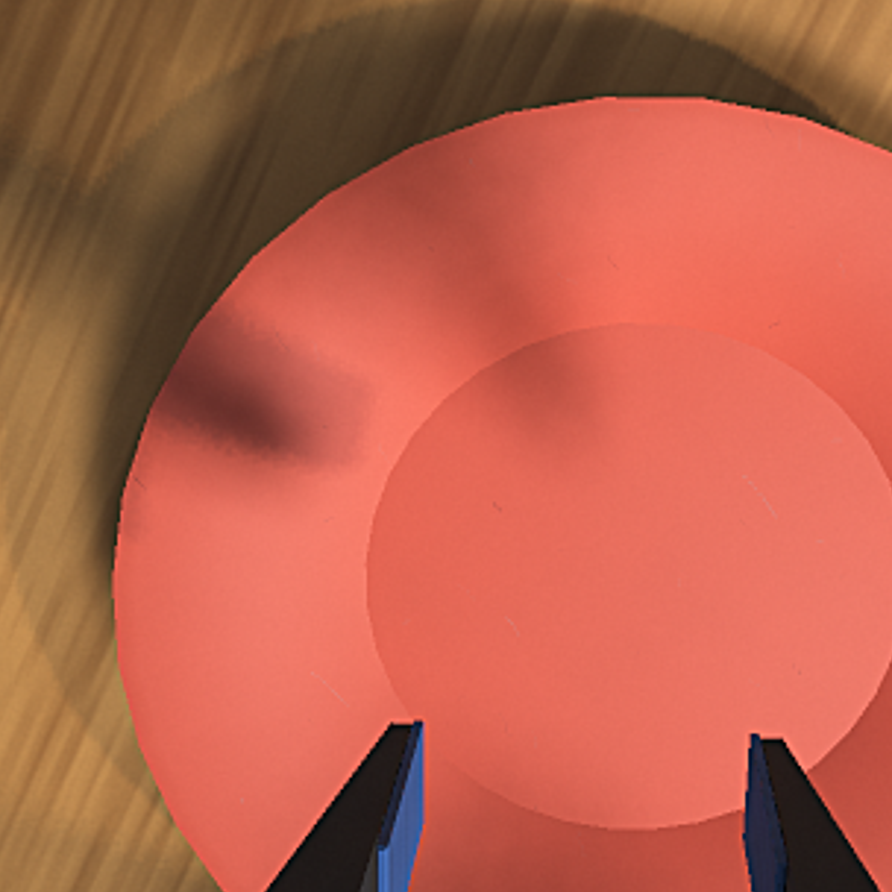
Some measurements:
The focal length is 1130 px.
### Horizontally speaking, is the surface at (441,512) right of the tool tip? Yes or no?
no

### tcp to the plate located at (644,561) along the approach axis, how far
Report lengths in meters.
Projected onto the approach axis, the distance from the fingertips to the plate located at (644,561) comes to 0.045 meters.

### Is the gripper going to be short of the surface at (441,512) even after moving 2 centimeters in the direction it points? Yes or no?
yes

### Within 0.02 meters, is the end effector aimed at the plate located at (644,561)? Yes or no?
yes

